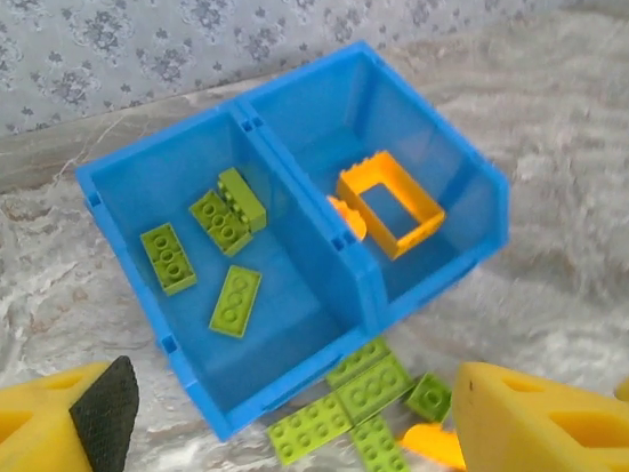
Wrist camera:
Question: Reading the photo as a north-up map, which of the lime green brick at (234, 189) or the lime green lego at (172, 269) would you reach first when walking in from its northern edge?
Answer: the lime green brick

Question: In a sideways sweep starting at the far right edge of the camera view, does the gripper line up with the lime green lego at (172, 269) after or before its current spot?
Answer: after

Question: If you crop this photo a little at a time from the bottom edge, which of the lime green lego at (172, 269) or the lime green brick at (234, 189) gets cut off first?
Answer: the lime green lego

